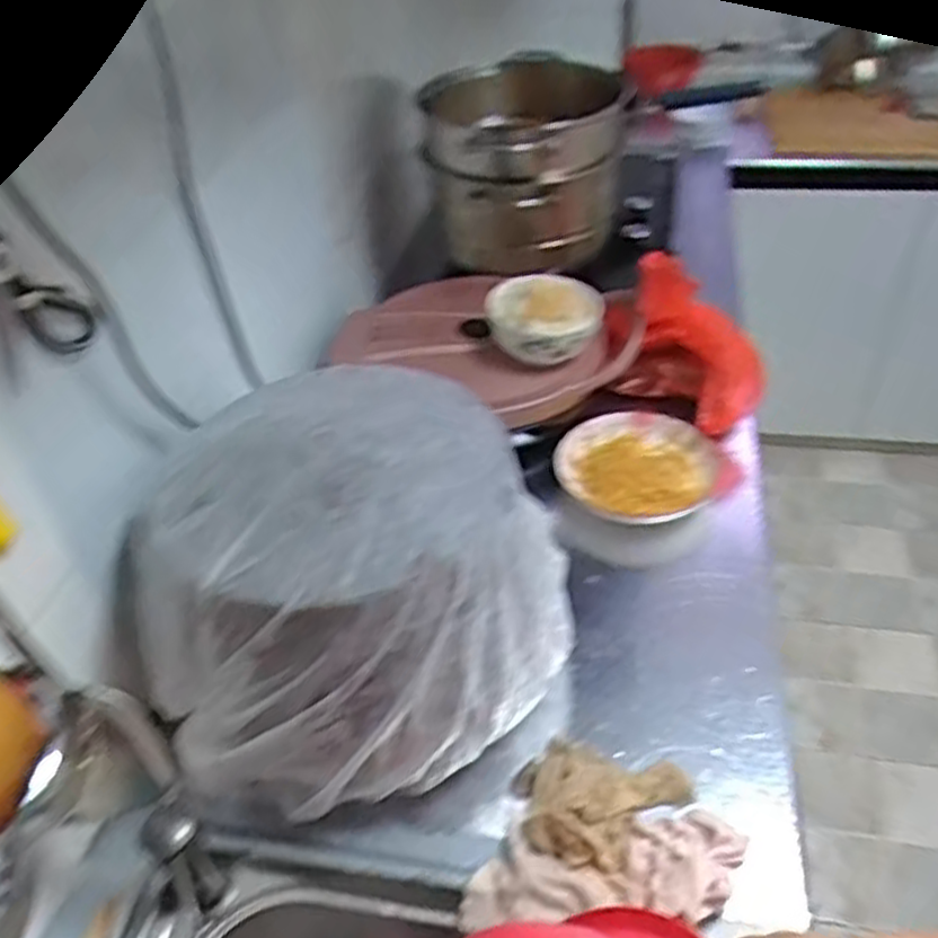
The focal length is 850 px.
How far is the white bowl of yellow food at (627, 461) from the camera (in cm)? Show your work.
Opposite edges: (552, 467), (720, 467)
Real size ≈ 20.7 cm
Apparent size = 720 - 552 = 168 px
Depth = focal length · real size / apparent size = 850 · 20.7 / 168 = 104.7 cm
